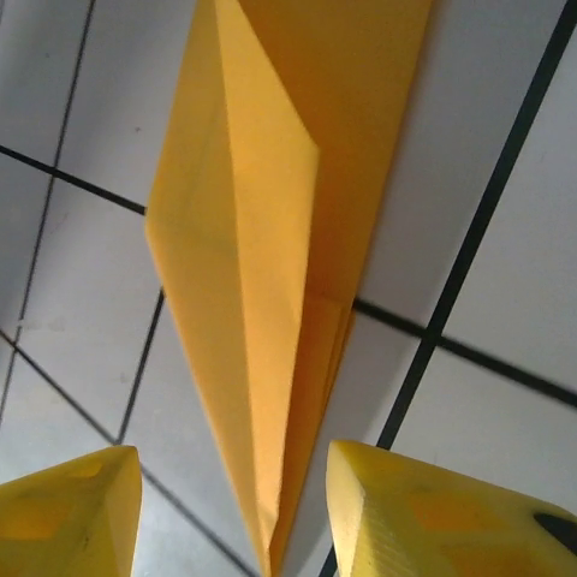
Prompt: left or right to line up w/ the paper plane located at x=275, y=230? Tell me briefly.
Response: Right for the paper plane.

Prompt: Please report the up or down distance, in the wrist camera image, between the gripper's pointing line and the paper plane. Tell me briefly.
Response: Estimate: 2.3 cm up.

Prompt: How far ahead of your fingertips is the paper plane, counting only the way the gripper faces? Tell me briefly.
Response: About 7.6 cm along the axis.

